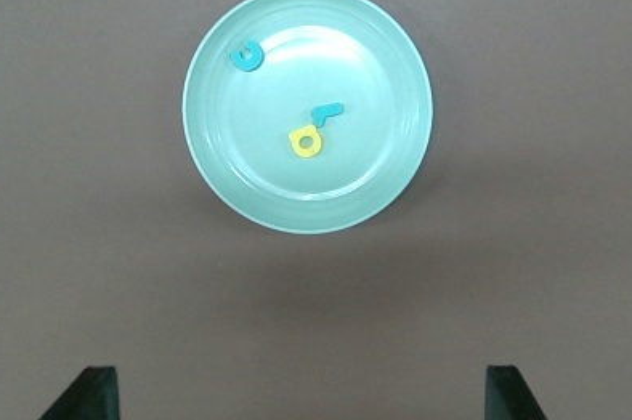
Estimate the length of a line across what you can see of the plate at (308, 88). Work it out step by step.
Real span ~ 19.7 cm
Edges: (183, 109), (432, 109)
Span in the image = 432 - 183 = 249 px
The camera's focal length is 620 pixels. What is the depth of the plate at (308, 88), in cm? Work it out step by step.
Distance = focal length * real span / span in the image = 620 * 19.7 / 249 = 49.1 cm
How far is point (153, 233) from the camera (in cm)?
53.1
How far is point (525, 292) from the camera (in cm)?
53.4
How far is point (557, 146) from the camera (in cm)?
51.8
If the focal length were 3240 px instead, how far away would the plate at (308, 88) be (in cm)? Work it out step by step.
Distance = focal length * real span / span in the image = 3240 * 19.7 / 249 = 256.3 cm
